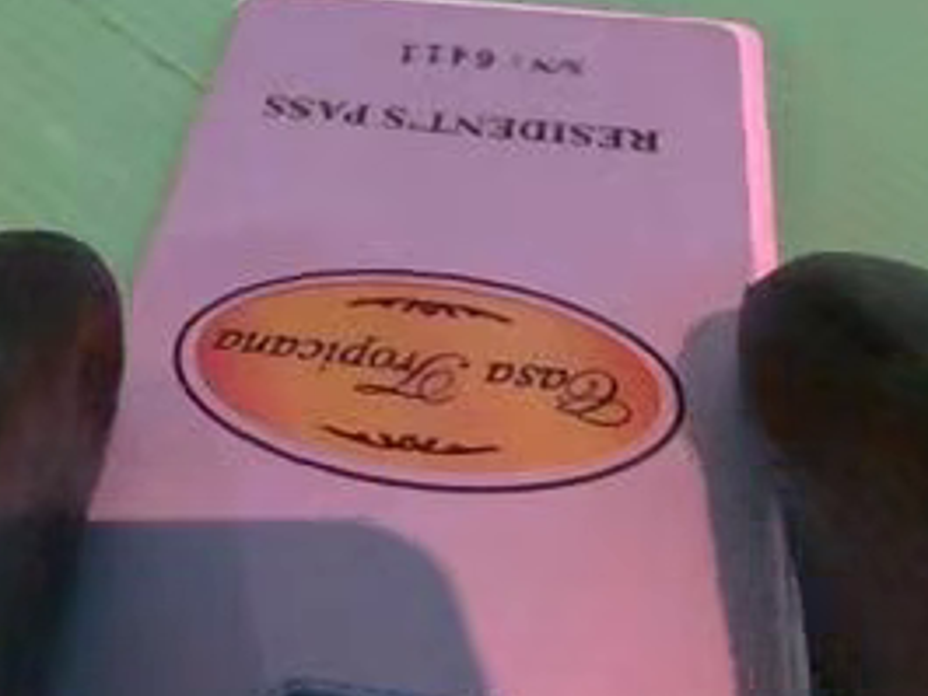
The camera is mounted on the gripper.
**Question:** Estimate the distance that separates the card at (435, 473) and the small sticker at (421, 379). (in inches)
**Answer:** Somewhere around 0.4 in.

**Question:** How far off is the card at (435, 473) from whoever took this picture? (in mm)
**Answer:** It's roughly 105 mm from the lens.

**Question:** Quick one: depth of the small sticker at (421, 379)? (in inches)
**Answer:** It's about 4.4 in away.

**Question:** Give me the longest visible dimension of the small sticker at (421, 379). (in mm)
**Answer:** 39 mm end to end.

